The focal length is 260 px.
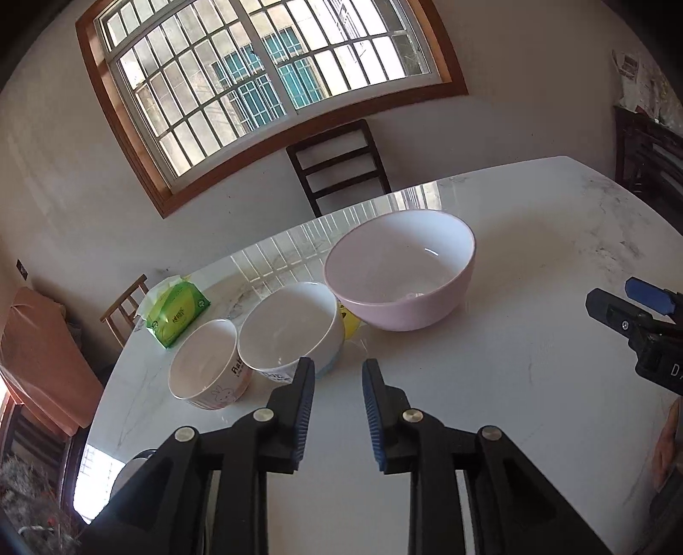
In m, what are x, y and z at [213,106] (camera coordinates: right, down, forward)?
(-0.589, -0.901, 0.902)

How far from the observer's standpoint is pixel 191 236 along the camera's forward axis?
1.095 metres

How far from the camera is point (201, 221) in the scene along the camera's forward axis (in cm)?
105.7

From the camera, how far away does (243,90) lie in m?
0.876

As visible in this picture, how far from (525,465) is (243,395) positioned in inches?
11.28

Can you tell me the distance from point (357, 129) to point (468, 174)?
22.76 inches

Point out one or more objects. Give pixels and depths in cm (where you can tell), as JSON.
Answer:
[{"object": "wooden chair", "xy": [124, 308], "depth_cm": 114.7}, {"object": "dark chair", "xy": [337, 162], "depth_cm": 94.1}, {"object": "blue band", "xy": [290, 329]}, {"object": "large pink bowl", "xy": [401, 273], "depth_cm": 30.3}, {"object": "small ribbed rabbit bowl", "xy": [205, 367], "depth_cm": 29.6}, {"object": "green tissue pack", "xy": [177, 314], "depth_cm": 41.5}]

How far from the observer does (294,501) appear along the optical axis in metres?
0.169

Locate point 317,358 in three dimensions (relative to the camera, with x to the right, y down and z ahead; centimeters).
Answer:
(-1.6, 5.3, 21.6)

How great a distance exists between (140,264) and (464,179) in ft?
4.989

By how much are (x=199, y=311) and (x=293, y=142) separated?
0.777 meters

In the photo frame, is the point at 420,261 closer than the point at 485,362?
No

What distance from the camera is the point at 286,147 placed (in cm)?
90.1

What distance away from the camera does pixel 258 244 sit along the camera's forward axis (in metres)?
0.582

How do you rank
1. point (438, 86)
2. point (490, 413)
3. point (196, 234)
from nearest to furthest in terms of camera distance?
point (490, 413)
point (438, 86)
point (196, 234)

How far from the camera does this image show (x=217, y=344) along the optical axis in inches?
11.90

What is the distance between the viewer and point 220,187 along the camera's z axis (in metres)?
0.977

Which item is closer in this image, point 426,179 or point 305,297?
point 305,297
